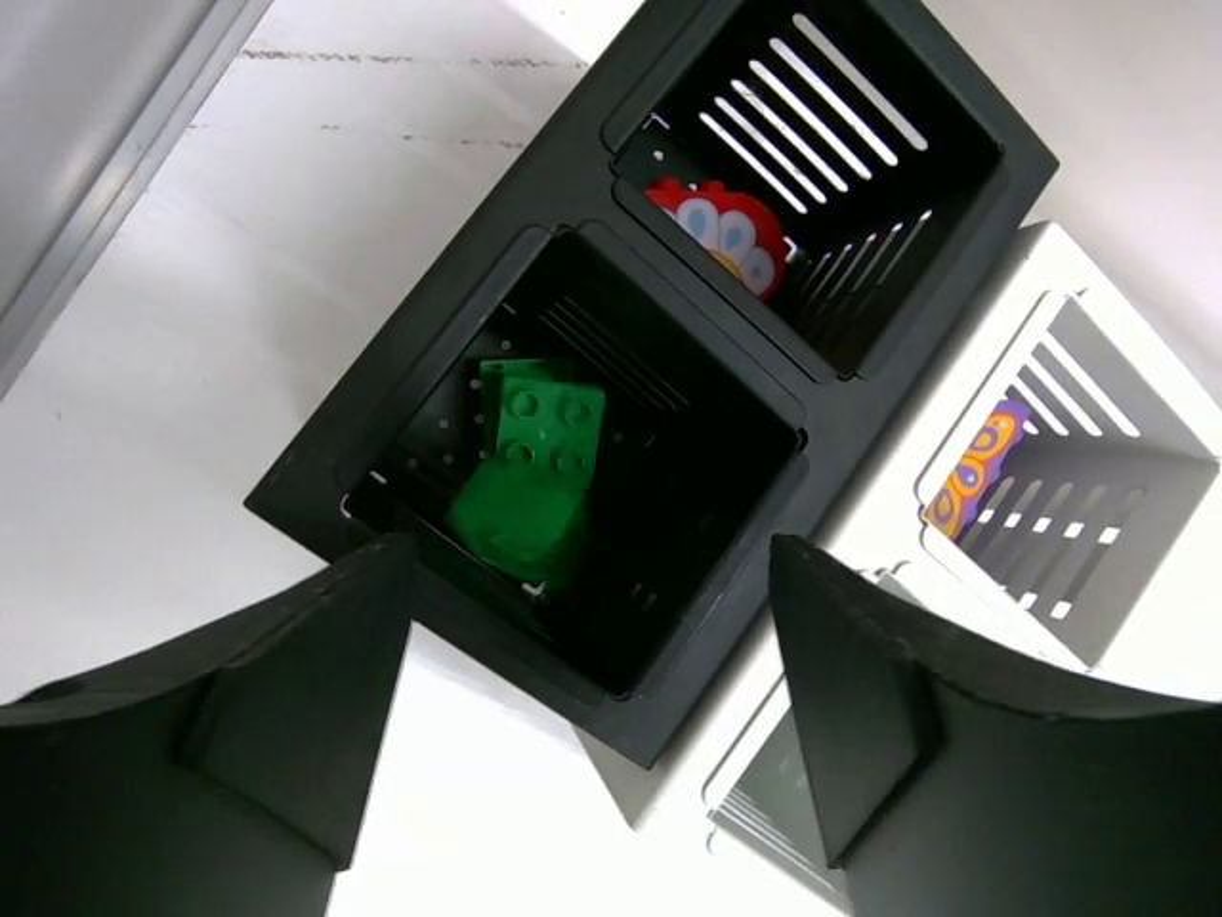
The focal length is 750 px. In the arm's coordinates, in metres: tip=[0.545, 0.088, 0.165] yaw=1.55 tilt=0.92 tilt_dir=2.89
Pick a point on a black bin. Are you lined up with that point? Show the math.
Black bin: pixel (749, 405)
Where the gripper would land if lowered vertically: (519, 520)
Offset right in the image ≈ 0.044 m
Offset up in the image ≈ 0.031 m
Image right, in the arm's axes = (cos(yaw), sin(yaw)) = (cos(1.55), sin(1.55)) = (0.021, 1.000)
Image up, in the arm's axes = (-sin(yaw), cos(yaw)) = (-1.000, 0.021)
Move = offset right × image right + offset up × image up = 0.044 × (0.021, 1.000) + 0.031 × (-1.000, 0.021) = (-0.030, 0.045) m
Goal = tip + move = (0.545, 0.088) + (-0.030, 0.045) = (0.515, 0.133) m
Length of the move = √((-0.030)² + 0.045²) = 0.054 m
Lined up (within 0.02 m)? 0.054 ≥ 0.02, so no
